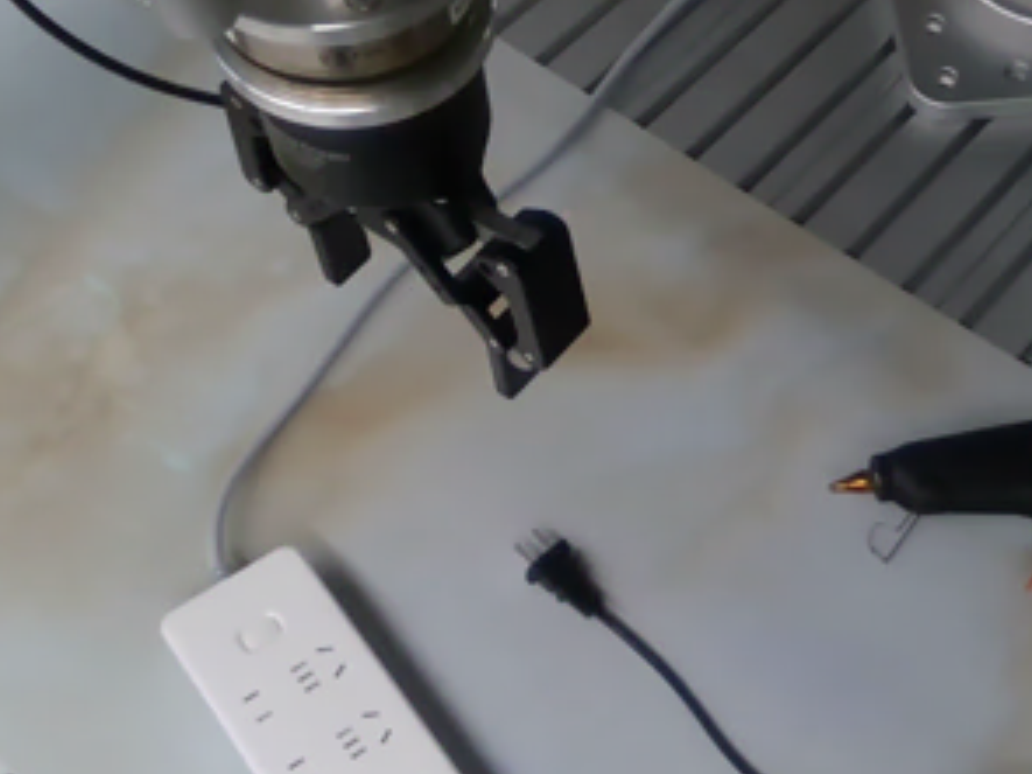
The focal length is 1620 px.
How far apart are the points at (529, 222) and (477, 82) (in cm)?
4.9
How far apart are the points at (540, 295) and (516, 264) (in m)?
0.022
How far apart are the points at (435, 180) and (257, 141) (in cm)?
10.6
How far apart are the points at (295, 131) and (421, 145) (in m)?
0.039
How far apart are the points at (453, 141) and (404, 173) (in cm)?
1.9
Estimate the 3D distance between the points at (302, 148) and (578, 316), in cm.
11.7
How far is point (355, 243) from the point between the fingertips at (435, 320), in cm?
4.6
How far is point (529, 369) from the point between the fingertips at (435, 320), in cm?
5.9
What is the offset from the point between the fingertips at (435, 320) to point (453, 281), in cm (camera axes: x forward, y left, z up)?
-7.6, -2.0, 0.7
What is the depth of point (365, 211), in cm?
58.6
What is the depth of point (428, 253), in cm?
56.8
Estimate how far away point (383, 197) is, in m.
0.530
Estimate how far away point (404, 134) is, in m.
0.509
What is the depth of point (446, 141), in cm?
52.4
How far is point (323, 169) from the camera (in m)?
0.520
